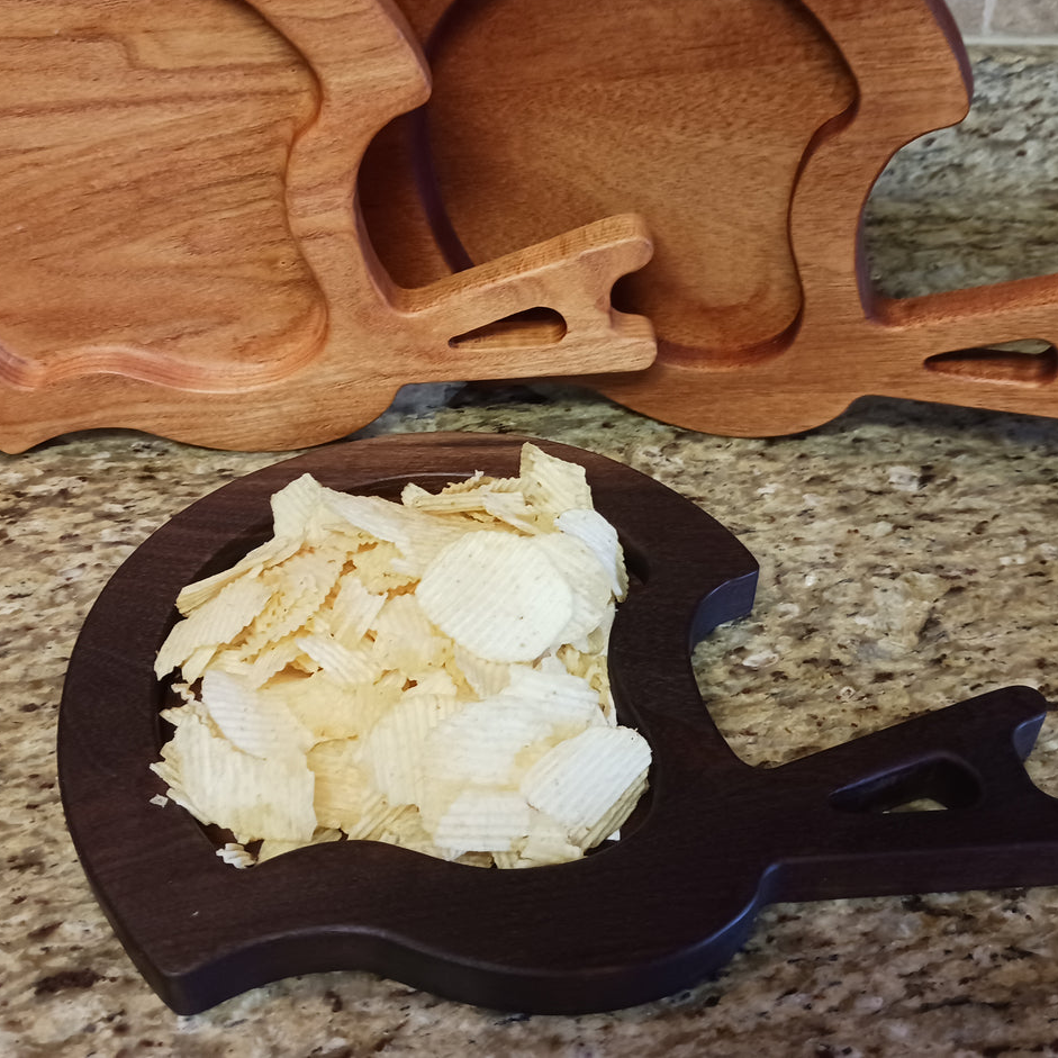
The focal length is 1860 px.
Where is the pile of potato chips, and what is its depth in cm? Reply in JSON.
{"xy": [408, 674], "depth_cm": 72.6}
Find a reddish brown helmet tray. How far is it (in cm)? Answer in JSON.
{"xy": [570, 905], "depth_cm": 64.2}
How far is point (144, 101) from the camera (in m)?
0.827
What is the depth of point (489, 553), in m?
0.730
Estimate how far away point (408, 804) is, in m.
0.677
